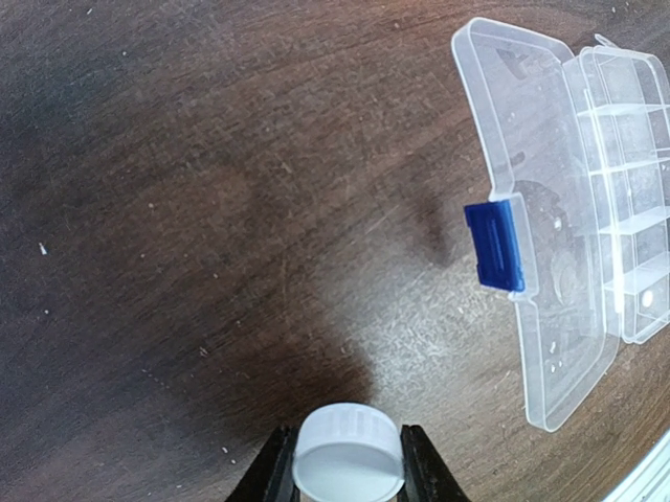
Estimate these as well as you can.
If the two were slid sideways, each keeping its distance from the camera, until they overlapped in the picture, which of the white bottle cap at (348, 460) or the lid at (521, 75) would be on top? The white bottle cap
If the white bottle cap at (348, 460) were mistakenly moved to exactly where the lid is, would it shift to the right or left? Right
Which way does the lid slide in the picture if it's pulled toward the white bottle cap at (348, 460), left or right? Left
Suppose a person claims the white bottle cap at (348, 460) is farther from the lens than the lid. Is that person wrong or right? Wrong
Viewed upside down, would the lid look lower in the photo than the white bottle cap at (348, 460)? Yes
